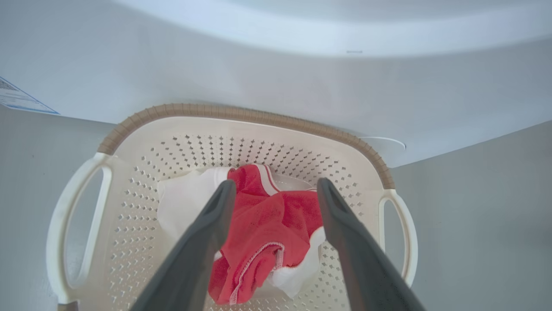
In this image, the depth of the point at column 88, row 194 is roughly 23.3 cm.
Of the point at column 261, row 17 and the point at column 88, row 220, the shallower in depth is the point at column 261, row 17.
Comparing how far the point at column 317, row 28 and the point at column 398, row 179 are from the camera, the nearer is the point at column 317, row 28.
